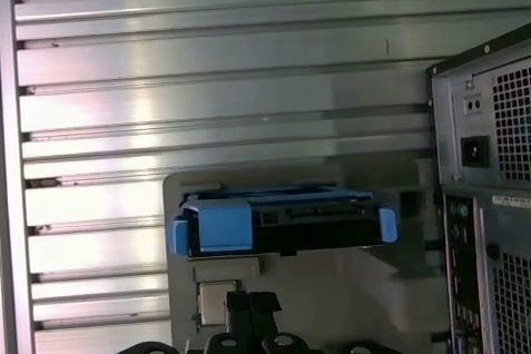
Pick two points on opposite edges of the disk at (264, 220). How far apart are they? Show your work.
Physical size ≈ 11.0 cm
Edges: (171, 225), (397, 215)
Apparent size = √((397 − 171)² + (225 − 215)²) = 226 px
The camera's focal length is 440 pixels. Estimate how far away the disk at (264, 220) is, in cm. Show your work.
Depth = focal length × physical size ÷ apparent size = 440 × 11.0 ÷ 226 = 21.4 cm
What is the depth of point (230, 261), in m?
0.358
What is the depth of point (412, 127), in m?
0.385
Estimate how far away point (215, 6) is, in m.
0.387
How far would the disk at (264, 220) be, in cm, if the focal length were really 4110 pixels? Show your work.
Depth = focal length × physical size ÷ apparent size = 4110 × 11.0 ÷ 226 = 200.0 cm
